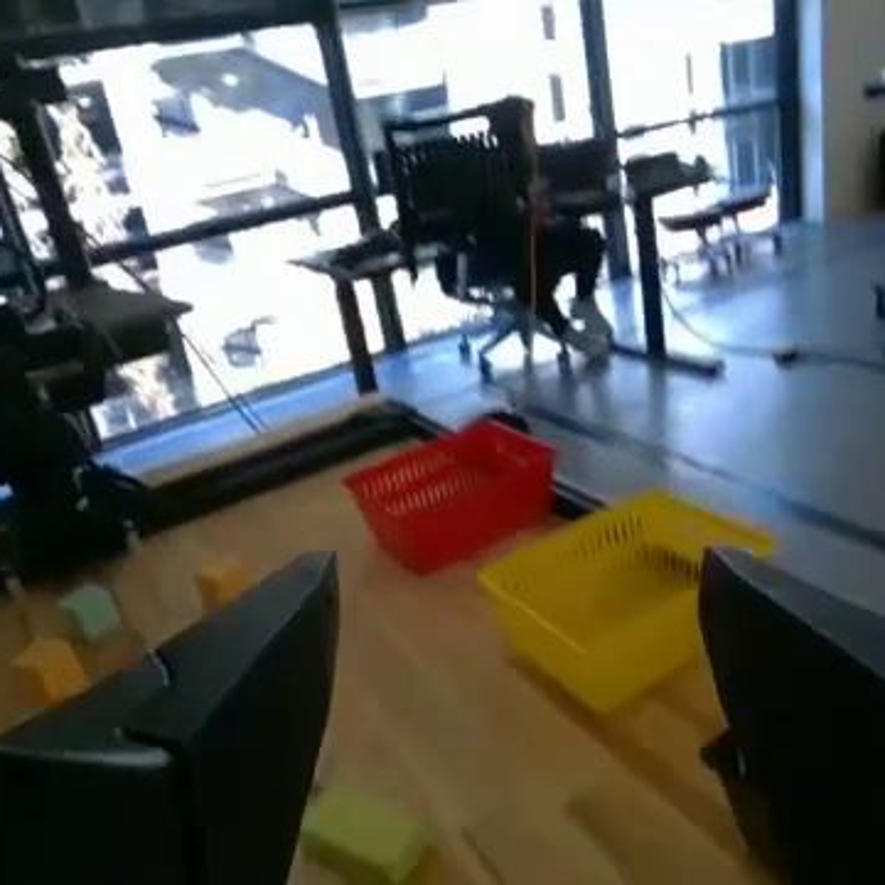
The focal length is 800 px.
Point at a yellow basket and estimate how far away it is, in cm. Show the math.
Position in the image: (593, 591)
Edges: (519, 654), (750, 528)
Apparent size = √((750 − 519)² + (654 − 528)²) = 263 px
True size ≈ 16.3 cm
Distance from the camera = focal length × true size ÷ apparent size = 800 × 16.3 ÷ 263 = 49.6 cm
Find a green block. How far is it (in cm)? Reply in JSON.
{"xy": [365, 837], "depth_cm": 38.1}
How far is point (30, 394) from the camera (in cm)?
57.0
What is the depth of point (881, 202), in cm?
499.7
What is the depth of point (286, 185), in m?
3.66
